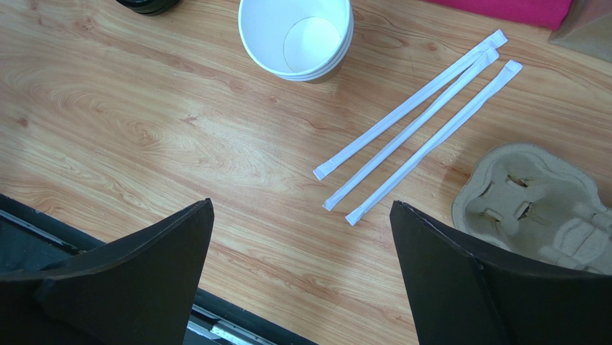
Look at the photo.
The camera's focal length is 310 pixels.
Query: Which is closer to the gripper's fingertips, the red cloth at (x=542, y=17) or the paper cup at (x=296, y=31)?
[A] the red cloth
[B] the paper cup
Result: B
